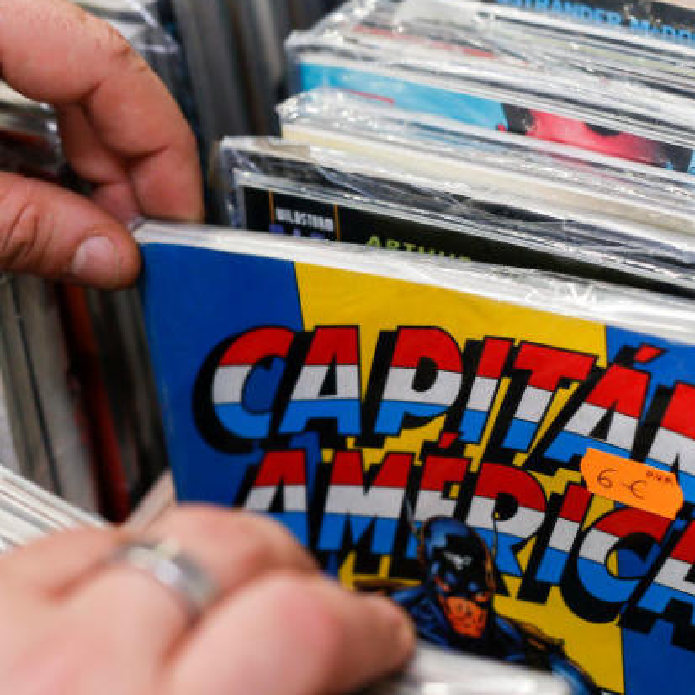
Q: What does the silver ring seen at <170, 572> measure lengthwise (inches)?
A: Best guess, 0.8 inches.
Q: In this picture, how far from the camera is the blue comic cover seen at <495, 456> (inches)?
A: 22.2 inches or so.
Q: How far is the comic book cover seen at <601, 258> from where the picture was taken (inches)?
A: I'd estimate 21.5 inches.
